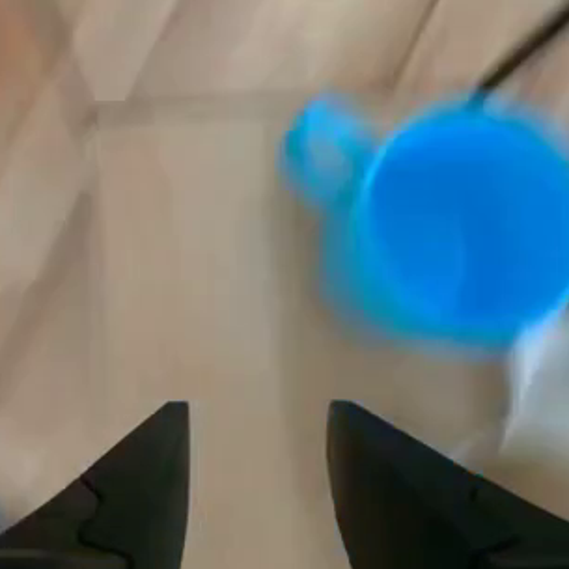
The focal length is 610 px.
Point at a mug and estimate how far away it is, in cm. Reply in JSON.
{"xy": [457, 204], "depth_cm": 27.1}
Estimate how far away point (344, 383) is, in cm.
30.8
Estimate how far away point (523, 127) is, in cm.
22.2
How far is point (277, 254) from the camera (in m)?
0.309
